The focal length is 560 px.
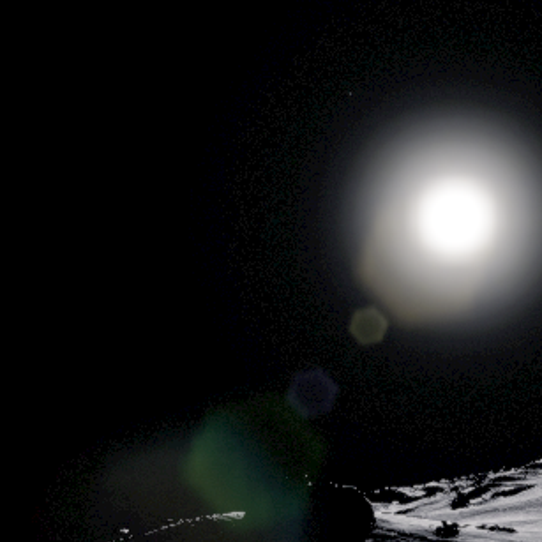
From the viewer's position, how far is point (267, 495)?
27.4 meters

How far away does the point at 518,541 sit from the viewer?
2363 centimetres

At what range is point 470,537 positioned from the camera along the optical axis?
24448mm

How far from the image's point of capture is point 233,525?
92.5 ft

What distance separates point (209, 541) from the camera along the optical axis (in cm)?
2613

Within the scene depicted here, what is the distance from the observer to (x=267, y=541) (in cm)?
2434

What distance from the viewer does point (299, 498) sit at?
2577cm

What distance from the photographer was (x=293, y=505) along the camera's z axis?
2568 cm
